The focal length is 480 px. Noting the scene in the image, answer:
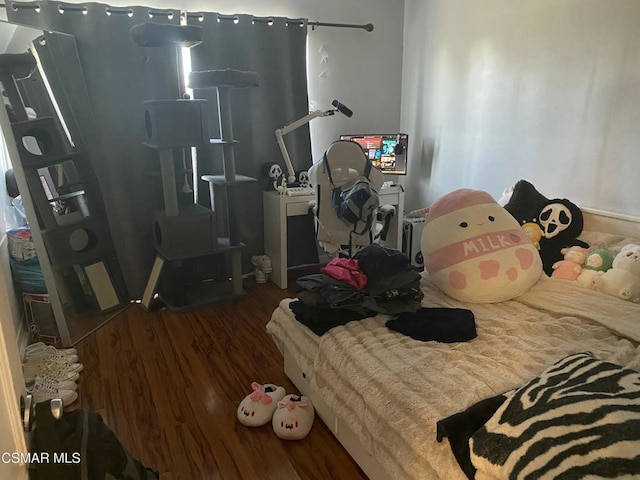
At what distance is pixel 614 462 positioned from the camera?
3.42ft

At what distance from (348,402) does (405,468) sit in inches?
13.0

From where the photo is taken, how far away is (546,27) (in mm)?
2752

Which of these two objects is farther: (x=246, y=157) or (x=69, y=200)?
(x=246, y=157)

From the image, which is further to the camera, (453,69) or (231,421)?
(453,69)

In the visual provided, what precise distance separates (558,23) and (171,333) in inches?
111

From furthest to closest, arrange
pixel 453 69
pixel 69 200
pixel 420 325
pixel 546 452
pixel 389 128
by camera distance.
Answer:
pixel 389 128 → pixel 453 69 → pixel 69 200 → pixel 420 325 → pixel 546 452

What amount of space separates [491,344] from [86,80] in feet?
8.95

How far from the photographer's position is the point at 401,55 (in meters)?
4.03

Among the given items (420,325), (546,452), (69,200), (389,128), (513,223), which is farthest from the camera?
(389,128)

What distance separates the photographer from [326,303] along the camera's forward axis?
200 centimetres

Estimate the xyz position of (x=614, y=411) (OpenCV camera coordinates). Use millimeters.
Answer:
(702, 409, 1151)

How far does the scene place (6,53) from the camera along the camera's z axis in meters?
2.44

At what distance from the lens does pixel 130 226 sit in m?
3.21

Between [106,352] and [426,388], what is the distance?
1.87 m

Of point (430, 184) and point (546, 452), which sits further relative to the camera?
point (430, 184)

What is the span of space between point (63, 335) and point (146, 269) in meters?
0.78

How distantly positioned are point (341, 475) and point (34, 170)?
2107mm

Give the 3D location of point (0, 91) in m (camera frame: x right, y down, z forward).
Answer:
(-1.54, -0.72, 2.33)

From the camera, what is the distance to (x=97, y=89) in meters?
2.98

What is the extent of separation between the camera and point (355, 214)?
2.98 metres

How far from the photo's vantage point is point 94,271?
2959mm

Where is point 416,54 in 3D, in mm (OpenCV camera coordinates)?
(779, -1497, 3896)
